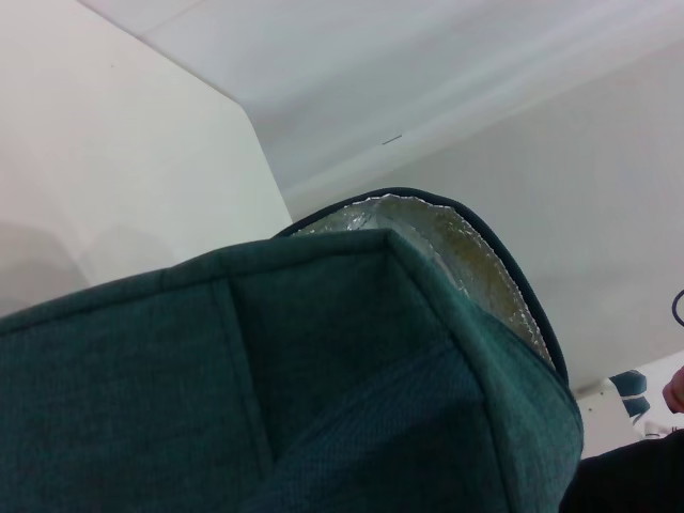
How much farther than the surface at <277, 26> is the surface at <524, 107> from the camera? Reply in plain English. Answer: How much farther the surface at <524, 107> is than the surface at <277, 26> from the camera: 78.2 centimetres.
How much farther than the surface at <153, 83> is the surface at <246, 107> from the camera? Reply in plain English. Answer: How much farther the surface at <246, 107> is than the surface at <153, 83> from the camera: 24.6 centimetres.
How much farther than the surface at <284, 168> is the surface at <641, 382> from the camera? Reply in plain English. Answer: How much farther the surface at <641, 382> is than the surface at <284, 168> from the camera: 58.4 centimetres.
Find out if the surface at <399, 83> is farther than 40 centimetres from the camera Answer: Yes
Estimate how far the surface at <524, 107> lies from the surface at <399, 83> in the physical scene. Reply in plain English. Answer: Taking depth into account, the surface at <399, 83> and the surface at <524, 107> are 58.1 centimetres apart.
